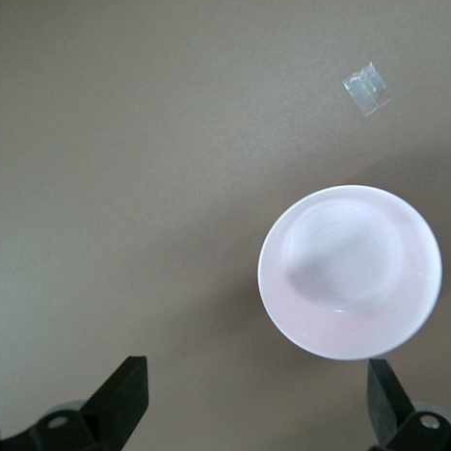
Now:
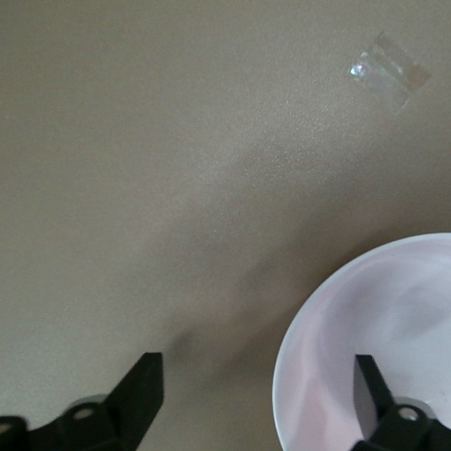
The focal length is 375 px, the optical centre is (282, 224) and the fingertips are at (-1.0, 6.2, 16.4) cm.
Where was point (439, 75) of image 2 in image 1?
[397, 97]
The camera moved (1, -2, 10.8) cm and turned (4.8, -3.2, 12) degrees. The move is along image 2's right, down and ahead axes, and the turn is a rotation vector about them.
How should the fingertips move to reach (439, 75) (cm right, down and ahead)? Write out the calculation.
Match in image 1: (397, 97)
Lens distortion: small
Corrected for the turn = (397, 97) rotated by (-4.8, 3.2, -12) degrees = (391, 106)
Shift in x = 391 - 439 = -48 px
Pixels from centre = 391 - 282 = 109 px
Depth = (focal length × move right - pixels from centre × move ahead) / shift = (375 × 1 - 109 × 10.8) / (-48) = (375 - 1177.2) / (-48) = -802.2 / (-48) = 16.7 cm
Right of the camera = (x - centre x) × depth / focal length = (439 - 282) × 16.7 / 375 = 7.0 cm
Down from the camera = (y - centre y) × depth / focal length = (75 - 224) × 16.7 / 375 = -6.6 cm
From the fingertips = (right, down, depth) - fingertips = (7.0, -6.6, 16.7) - (-1.0, 6.2, 16.4) = (8.0, -12.8, 0.3) cm
Would closing now pinch that exact spot? no
